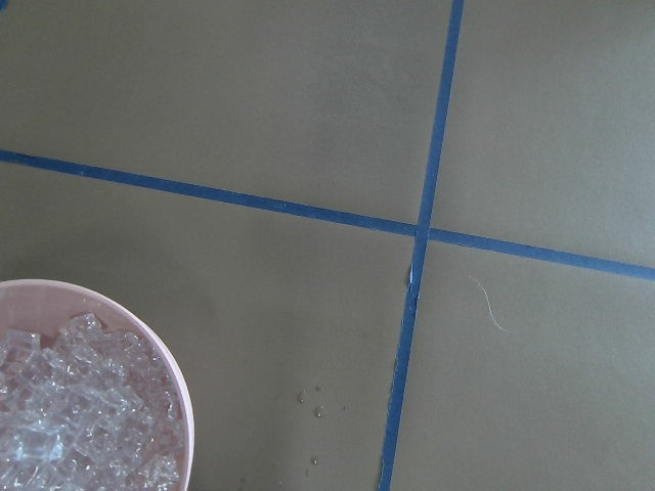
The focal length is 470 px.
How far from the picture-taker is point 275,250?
0.390 m

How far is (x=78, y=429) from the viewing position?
0.313 meters

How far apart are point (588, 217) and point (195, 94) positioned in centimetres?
35.2

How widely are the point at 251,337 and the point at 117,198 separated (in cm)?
16.1

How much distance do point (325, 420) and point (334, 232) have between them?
0.490 feet

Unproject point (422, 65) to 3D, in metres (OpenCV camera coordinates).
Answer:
(0.083, -0.158, 0.419)

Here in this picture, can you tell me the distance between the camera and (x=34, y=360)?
13.18 inches

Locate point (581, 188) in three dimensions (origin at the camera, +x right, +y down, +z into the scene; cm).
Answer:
(21.6, -4.7, 40.4)

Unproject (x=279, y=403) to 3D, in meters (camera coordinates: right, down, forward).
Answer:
(-0.038, 0.125, 0.370)

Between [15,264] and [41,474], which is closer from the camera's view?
[41,474]

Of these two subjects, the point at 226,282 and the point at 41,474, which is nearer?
the point at 41,474

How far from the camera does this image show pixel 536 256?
0.393 m

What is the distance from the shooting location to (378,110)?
0.411 meters

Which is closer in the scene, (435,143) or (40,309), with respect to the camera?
(40,309)

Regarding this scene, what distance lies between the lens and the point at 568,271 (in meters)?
0.392

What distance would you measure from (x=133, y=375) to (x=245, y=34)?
0.300 meters

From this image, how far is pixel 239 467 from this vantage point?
361 mm

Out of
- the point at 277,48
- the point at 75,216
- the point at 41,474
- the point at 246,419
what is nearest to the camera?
the point at 41,474

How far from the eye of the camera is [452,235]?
39.5 centimetres

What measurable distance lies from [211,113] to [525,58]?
0.282 meters

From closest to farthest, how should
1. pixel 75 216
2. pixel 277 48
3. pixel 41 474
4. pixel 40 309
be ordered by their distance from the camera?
1. pixel 41 474
2. pixel 40 309
3. pixel 75 216
4. pixel 277 48

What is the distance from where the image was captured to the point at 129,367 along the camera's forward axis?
33.8 cm

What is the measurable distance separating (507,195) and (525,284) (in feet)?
0.250
